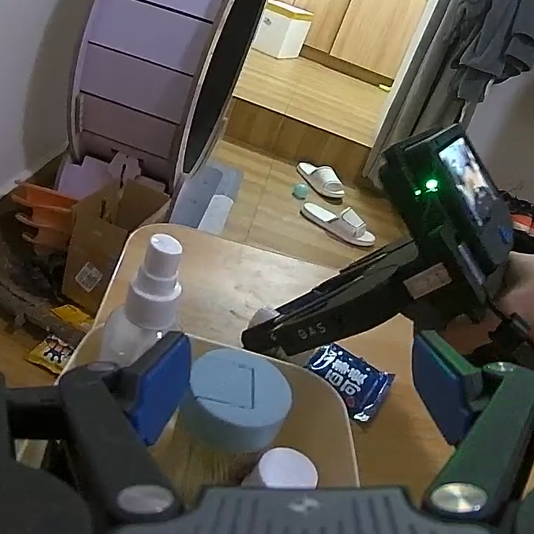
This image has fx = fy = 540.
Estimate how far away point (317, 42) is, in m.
3.52
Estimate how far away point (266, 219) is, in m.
1.72
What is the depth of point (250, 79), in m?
2.52
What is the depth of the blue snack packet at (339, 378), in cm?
40.0
